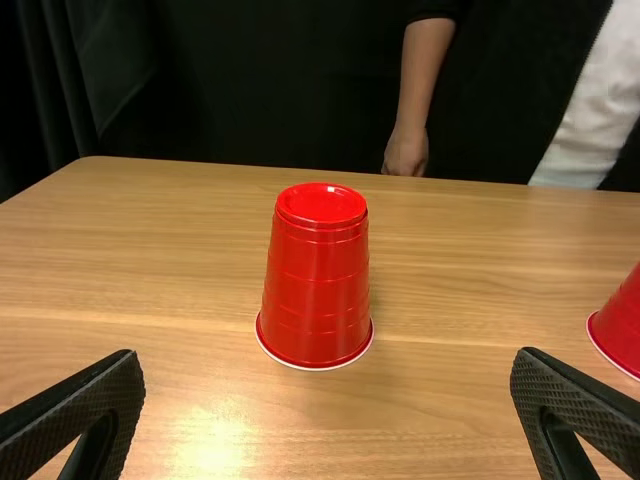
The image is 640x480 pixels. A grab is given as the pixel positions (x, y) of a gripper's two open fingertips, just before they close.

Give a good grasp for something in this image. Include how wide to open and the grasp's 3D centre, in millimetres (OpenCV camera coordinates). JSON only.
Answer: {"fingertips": [[253, 242], [382, 251]], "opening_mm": 88, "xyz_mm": [-4, 6, 267]}

